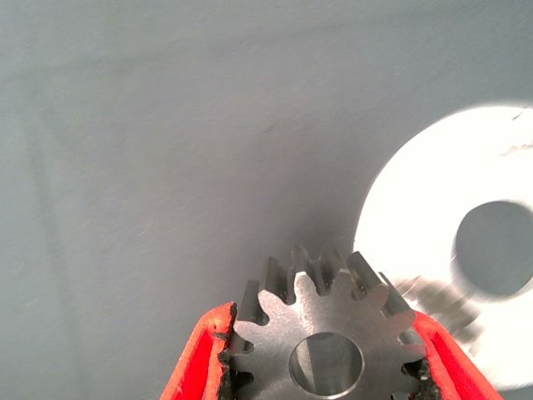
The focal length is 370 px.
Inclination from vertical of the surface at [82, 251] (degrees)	90
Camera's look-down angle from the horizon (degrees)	88
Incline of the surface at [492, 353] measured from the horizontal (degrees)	1
